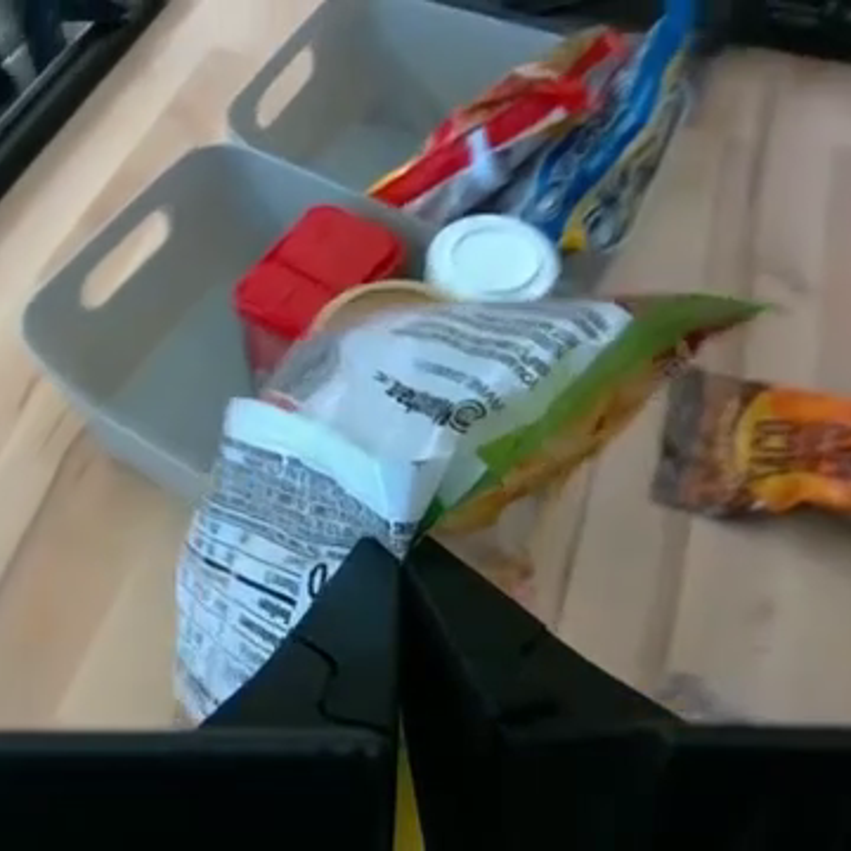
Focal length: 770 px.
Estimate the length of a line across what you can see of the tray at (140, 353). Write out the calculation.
Real size ~ 14.4 cm
Edges: (92, 422), (328, 180)
Apparent size = sqrt((328 - 92)**2 + (422 - 180)**2) = 338 px
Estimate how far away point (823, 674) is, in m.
0.296
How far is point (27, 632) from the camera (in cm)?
31.6
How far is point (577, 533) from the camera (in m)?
0.330
